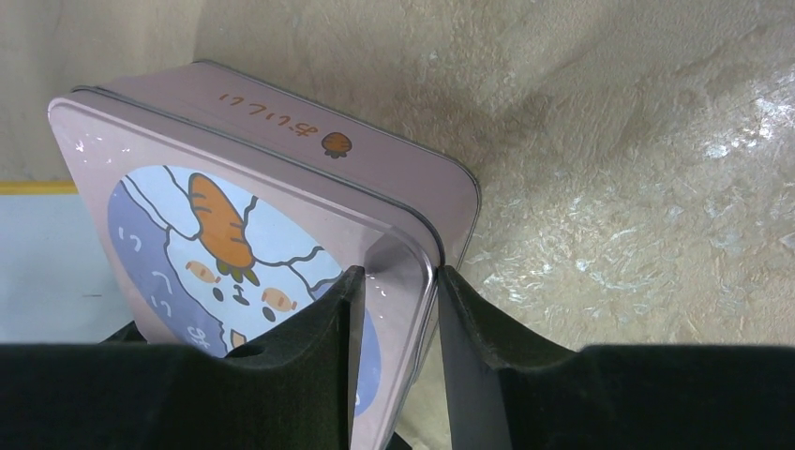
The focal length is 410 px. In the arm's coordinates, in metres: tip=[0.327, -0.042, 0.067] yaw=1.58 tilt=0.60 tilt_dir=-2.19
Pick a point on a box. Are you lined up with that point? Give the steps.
Box: pixel (249, 192)
Where the gripper would land if lowered straight down: (400, 273)
Error right in the picture ≈ -0.060 m
Error up in the picture ≈ 0.024 m
Picture right, in the arm's axes = (cos(yaw), sin(yaw)) = (cos(1.58), sin(1.58)) = (-0.009, 1.000)
Picture up, in the arm's axes = (-sin(yaw), cos(yaw)) = (-1.000, -0.009)
Move = error right · picture right + error up · picture up = -0.060 · (-0.009, 1.000) + 0.024 · (-1.000, -0.009) = (-0.023, -0.060) m
New position = tip + move = (0.327, -0.042) + (-0.023, -0.060) = (0.304, -0.102) m
Distance to move = √((-0.023)² + (-0.060)²) = 0.064 m
Lined up (within 0.02 m)? 0.064 ≥ 0.02, so no
